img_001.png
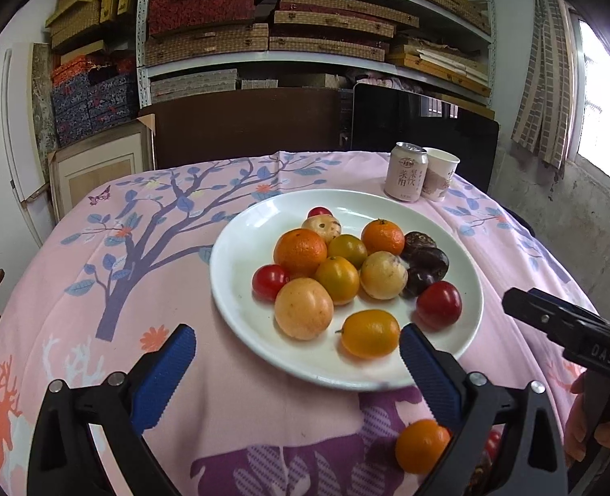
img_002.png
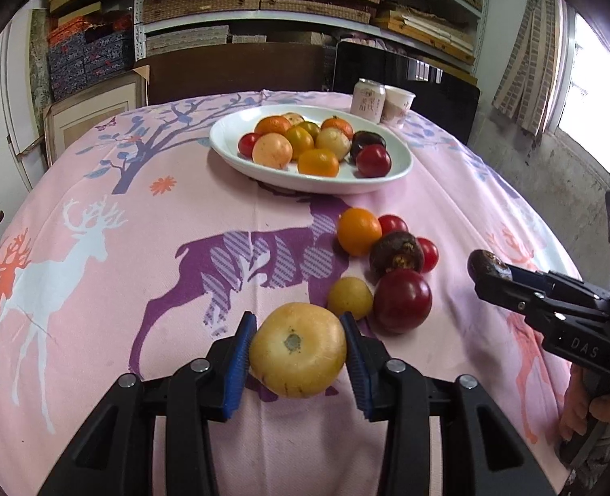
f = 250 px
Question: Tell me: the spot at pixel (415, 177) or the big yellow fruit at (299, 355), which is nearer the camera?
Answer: big yellow fruit at (299, 355)

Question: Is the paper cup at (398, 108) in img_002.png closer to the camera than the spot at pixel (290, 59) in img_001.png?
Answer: Yes

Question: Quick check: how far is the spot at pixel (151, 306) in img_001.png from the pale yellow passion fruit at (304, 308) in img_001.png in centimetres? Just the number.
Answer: 14.7

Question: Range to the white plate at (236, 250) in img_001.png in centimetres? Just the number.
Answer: 22.9

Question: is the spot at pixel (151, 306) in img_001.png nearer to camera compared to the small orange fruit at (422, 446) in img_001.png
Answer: No

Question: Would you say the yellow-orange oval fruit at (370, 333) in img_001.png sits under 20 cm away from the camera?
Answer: Yes

